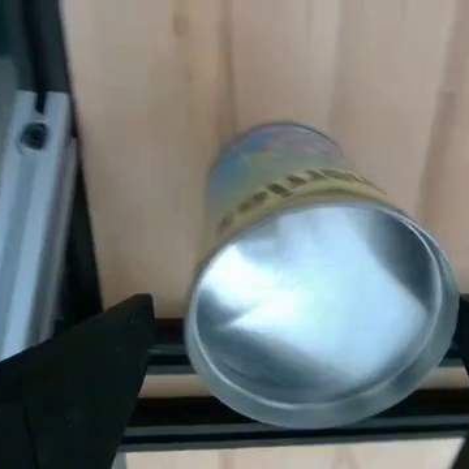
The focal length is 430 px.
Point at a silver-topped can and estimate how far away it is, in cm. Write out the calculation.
Position in the image: (314, 325)
Endpoints: (201, 261), (457, 300)
Apparent span = sqrt((457 - 201)^2 + (300 - 261)^2) = 259 px
Actual span: about 6.6 cm
Depth = focal length * actual span / apparent span = 430 * 6.6 / 259 = 11.0 cm
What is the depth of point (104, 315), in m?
0.09
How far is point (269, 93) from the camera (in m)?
0.17
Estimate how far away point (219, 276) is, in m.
0.10
